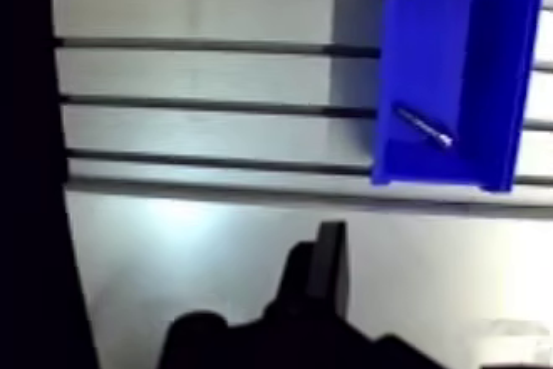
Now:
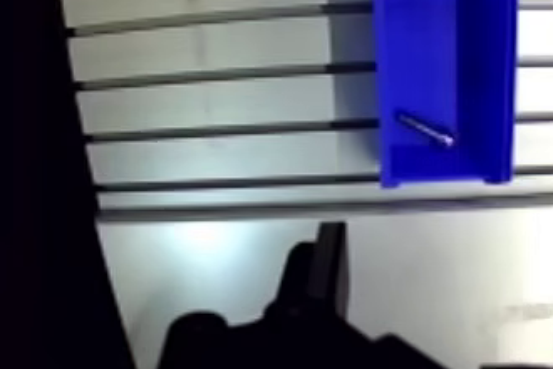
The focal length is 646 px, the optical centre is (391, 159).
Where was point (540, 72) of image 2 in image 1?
[551, 79]
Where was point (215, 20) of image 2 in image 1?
out of view
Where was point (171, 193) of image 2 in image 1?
[146, 166]
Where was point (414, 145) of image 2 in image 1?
[410, 141]
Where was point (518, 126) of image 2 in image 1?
[525, 134]
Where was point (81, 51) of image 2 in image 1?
[65, 4]
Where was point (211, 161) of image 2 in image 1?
[192, 137]
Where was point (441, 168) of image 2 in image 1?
[437, 169]
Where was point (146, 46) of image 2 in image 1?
[135, 6]
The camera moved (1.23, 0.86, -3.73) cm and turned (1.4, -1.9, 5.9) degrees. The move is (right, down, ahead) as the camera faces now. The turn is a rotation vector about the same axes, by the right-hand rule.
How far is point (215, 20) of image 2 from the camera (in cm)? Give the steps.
In image 1: out of view, so can't triangulate
Estimated depth ≈ 51.5 cm
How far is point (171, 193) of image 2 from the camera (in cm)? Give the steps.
In image 1: (146, 166)
Lens distortion: too large to triangulate
Estimated depth ≈ 57.2 cm
